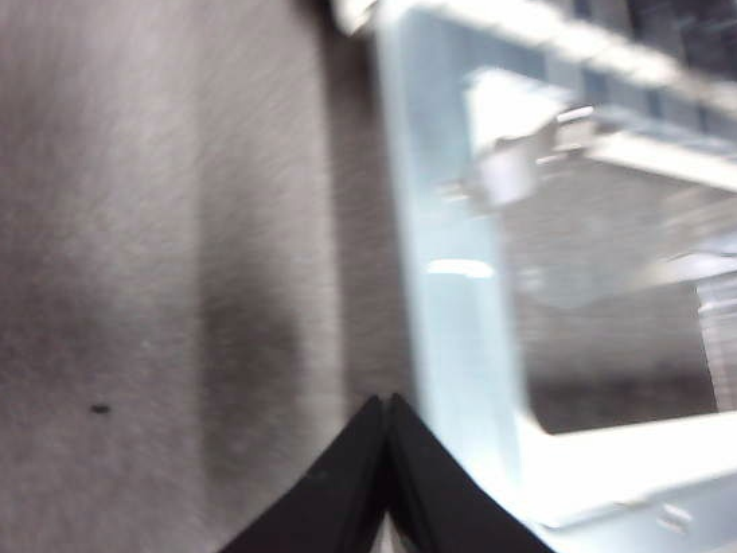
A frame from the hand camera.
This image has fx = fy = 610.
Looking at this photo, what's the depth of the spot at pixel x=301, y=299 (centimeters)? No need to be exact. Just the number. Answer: 18
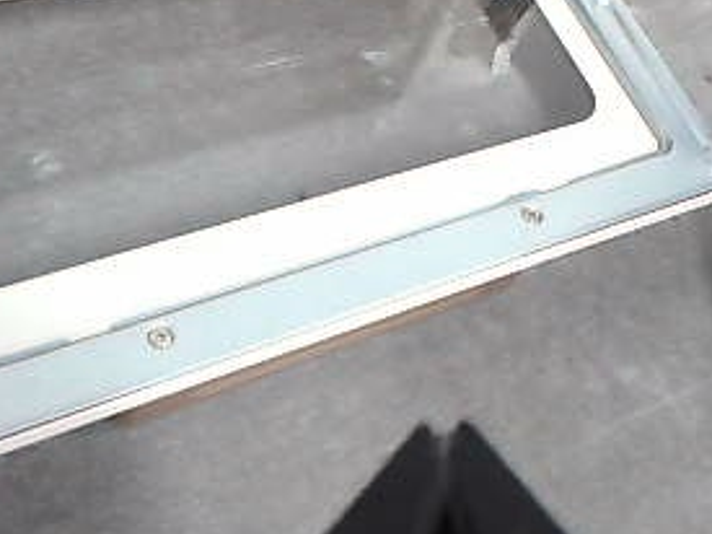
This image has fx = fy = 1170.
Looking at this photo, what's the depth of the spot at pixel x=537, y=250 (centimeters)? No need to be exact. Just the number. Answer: 36
